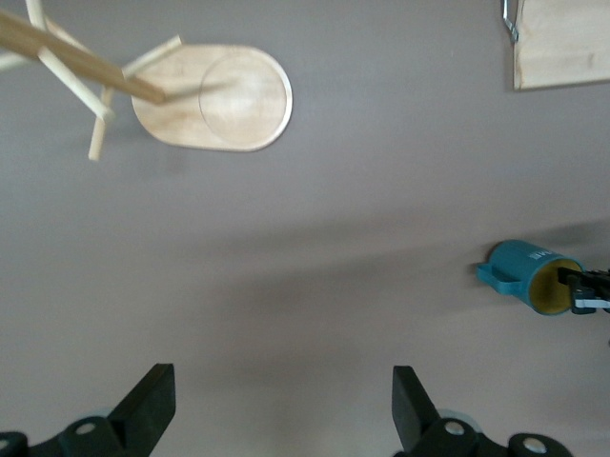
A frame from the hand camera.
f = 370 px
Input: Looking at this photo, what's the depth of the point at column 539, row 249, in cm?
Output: Roughly 48.8cm.
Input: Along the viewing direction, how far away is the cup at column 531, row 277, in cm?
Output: Roughly 45.2cm.
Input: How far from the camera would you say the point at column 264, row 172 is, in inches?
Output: Roughly 20.8in.
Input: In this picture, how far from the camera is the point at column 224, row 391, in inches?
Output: Roughly 23.6in.
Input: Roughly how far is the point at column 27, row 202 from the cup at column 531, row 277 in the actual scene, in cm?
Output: Roughly 69.2cm.
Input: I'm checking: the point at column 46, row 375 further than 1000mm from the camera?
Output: No.
